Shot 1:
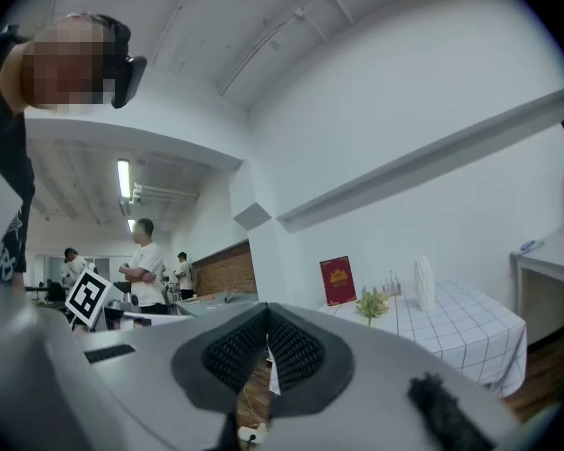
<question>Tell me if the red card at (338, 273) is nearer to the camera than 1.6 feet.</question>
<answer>no</answer>
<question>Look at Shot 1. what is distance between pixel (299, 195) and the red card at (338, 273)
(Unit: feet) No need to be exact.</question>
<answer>2 feet</answer>
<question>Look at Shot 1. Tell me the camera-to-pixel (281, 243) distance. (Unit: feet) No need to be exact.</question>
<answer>4 feet</answer>
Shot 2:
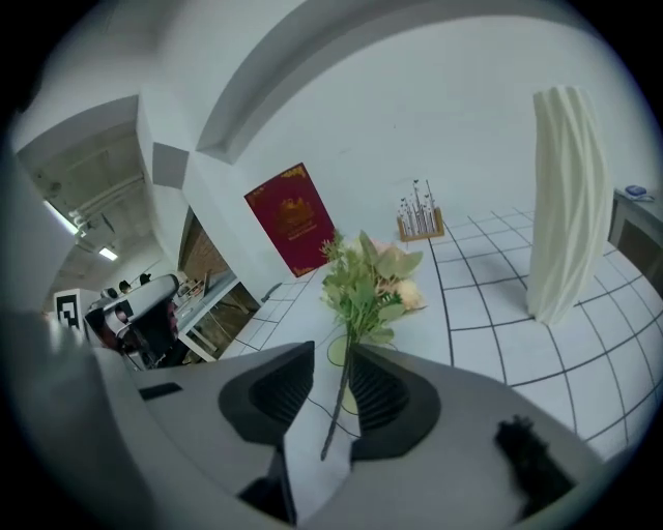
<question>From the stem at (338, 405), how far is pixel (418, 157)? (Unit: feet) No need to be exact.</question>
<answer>2 feet</answer>
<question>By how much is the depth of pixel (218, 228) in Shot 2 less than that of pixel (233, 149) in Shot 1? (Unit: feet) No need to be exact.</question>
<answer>2 feet</answer>
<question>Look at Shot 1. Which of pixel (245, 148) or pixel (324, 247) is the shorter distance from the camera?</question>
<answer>pixel (324, 247)</answer>
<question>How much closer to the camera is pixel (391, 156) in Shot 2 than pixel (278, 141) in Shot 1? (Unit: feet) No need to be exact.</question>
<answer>3 feet</answer>
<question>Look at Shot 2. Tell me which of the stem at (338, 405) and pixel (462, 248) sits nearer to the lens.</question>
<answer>the stem at (338, 405)</answer>
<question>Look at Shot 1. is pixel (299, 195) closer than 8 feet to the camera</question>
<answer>yes</answer>
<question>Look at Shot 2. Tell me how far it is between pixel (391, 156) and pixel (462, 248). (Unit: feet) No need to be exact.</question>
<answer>1 foot</answer>
